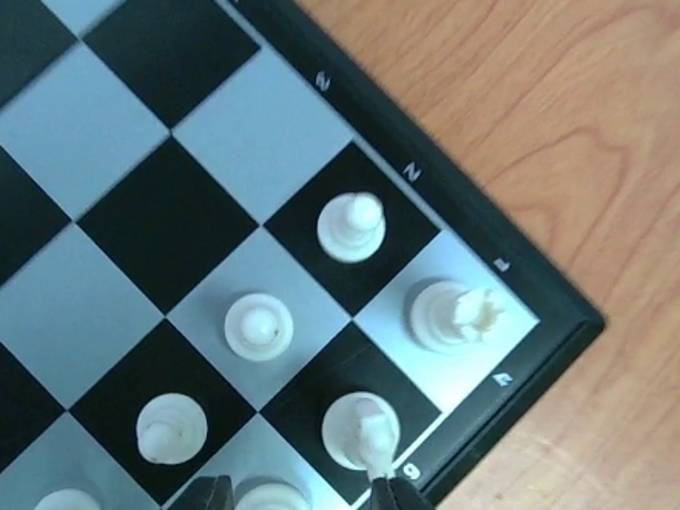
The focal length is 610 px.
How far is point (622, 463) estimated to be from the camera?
0.17 m

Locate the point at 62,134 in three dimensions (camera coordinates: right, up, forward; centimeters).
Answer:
(-6.7, 2.9, 14.3)

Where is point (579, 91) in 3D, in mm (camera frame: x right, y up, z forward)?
(67, 46, 178)

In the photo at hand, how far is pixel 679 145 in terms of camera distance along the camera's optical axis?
0.18m

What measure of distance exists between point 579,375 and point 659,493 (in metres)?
0.04

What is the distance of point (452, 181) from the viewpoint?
154 mm

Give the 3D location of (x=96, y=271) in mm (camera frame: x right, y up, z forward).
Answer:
(-58, -4, 139)

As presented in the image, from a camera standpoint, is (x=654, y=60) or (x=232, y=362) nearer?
(x=232, y=362)

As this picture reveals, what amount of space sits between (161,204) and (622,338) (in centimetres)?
12.9

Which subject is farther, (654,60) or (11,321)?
(654,60)

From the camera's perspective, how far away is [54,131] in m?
0.14

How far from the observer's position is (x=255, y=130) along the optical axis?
5.86 inches

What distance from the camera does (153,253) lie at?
0.464 feet

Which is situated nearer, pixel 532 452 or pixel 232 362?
pixel 232 362

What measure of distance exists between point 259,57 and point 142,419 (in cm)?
9.2

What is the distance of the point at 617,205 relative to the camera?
17.5cm

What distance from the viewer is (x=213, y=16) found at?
151 mm

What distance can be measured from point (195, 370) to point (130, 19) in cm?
8.7

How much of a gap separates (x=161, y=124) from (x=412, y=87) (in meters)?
0.07

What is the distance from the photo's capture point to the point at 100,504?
13.2 cm

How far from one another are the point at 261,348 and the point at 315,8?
97mm
